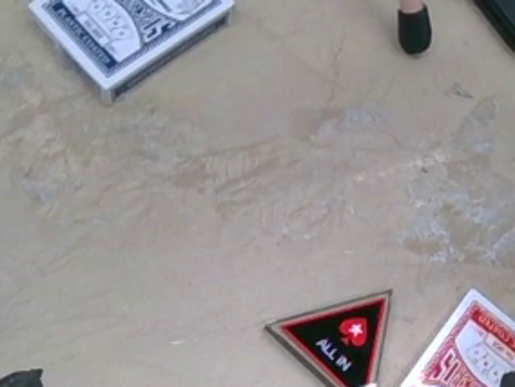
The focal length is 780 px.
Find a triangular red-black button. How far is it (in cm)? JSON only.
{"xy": [336, 335], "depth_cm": 40.0}
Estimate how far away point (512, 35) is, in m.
0.48
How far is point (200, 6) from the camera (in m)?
0.43
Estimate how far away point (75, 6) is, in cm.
41.5
